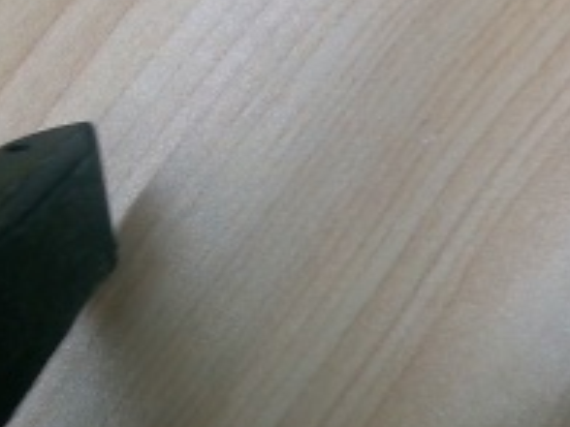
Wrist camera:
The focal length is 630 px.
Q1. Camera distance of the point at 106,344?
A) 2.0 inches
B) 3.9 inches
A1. B)

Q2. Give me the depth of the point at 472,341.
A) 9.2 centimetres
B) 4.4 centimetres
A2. A)

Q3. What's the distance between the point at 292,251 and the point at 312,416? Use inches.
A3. 0.9 inches.

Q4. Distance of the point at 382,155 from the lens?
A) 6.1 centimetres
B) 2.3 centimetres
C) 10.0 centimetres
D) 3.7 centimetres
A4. C)

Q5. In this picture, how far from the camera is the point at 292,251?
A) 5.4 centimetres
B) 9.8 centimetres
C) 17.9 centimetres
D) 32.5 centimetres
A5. B)

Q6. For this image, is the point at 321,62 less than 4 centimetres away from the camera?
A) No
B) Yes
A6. A)

